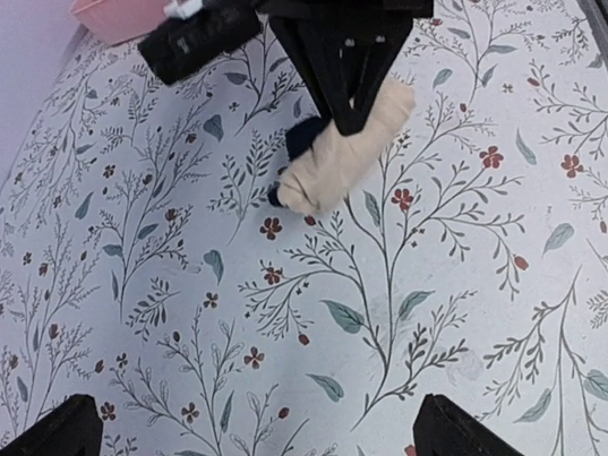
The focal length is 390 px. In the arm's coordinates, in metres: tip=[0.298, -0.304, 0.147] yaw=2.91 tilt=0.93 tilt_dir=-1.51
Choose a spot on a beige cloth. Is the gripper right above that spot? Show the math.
Beige cloth: at (322, 175)
Going straight down, the gripper lands at: (344, 403)
Offset right in the image ≈ 0.004 m
Offset up in the image ≈ 0.131 m
Image right, in the arm's axes = (cos(yaw), sin(yaw)) = (cos(2.91), sin(2.91)) = (-0.973, 0.230)
Image up, in the arm's axes = (-sin(yaw), cos(yaw)) = (-0.230, -0.973)
Move = offset right × image right + offset up × image up = 0.004 × (-0.973, 0.230) + 0.131 × (-0.230, -0.973) = (-0.034, -0.127) m
Target = tip + move = (0.298, -0.304) + (-0.034, -0.127) = (0.264, -0.431) m
Distance to move = √((-0.034)² + (-0.127)²) = 0.131 m
Lined up (within 0.02 m)? 0.131 ≥ 0.02, so no
